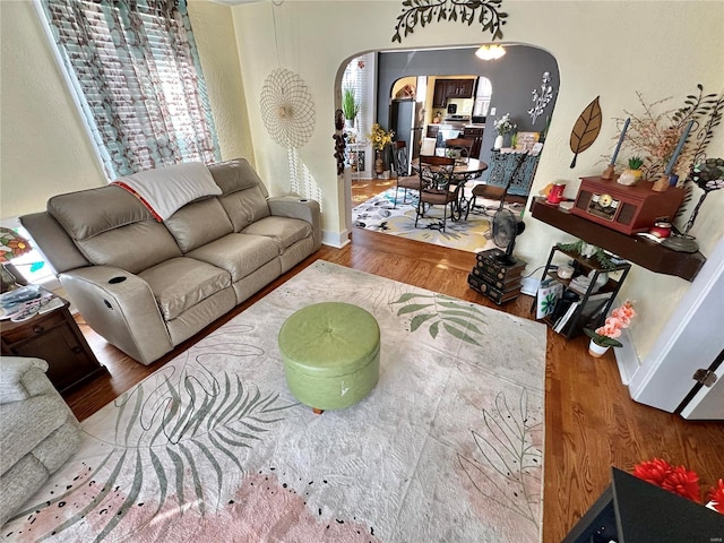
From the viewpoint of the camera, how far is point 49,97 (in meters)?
2.18

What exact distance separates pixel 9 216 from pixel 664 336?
4194 millimetres

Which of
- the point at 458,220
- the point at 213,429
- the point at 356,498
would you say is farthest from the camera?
the point at 458,220

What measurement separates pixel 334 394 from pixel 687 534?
4.25 ft

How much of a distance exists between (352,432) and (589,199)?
6.85 feet

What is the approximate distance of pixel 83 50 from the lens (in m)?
2.23

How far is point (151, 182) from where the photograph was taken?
2.51 metres

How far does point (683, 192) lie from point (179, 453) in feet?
10.3

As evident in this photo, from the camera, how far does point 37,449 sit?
4.49 ft

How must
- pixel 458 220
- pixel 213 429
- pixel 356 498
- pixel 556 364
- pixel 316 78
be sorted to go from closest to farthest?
1. pixel 356 498
2. pixel 213 429
3. pixel 556 364
4. pixel 316 78
5. pixel 458 220

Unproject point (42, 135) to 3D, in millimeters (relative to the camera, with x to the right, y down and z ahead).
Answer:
(-2291, -977, 2186)

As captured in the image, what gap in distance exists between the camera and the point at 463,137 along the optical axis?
682cm

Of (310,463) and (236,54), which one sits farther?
(236,54)

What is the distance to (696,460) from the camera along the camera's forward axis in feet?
4.97

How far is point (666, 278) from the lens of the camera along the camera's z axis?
185cm

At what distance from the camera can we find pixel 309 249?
3.34m

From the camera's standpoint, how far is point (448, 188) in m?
3.92

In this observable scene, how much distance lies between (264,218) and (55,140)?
1635 mm

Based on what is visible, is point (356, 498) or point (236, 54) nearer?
point (356, 498)

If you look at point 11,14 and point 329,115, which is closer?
point 11,14

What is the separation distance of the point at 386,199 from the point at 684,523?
5085 millimetres

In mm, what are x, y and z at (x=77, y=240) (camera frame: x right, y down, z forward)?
(-1928, -211, 2066)

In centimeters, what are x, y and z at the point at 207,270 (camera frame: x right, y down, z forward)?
(-118, 0, 234)
